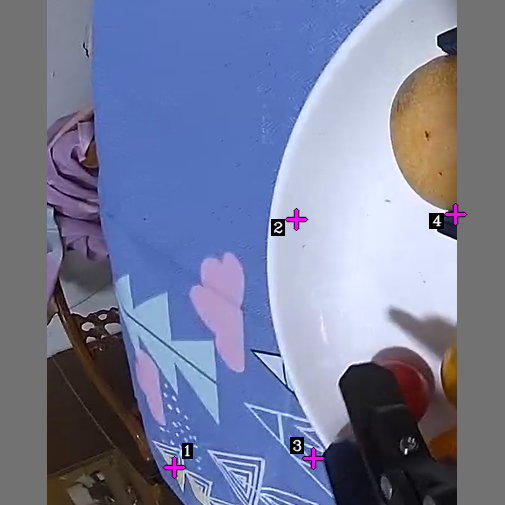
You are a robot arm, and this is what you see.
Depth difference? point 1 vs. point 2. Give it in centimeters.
30.4 cm
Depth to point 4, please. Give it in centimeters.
11.0 cm
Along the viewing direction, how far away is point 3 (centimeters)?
27.1 cm
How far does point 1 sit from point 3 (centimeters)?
26.5 cm
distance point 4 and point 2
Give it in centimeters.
6.9 cm
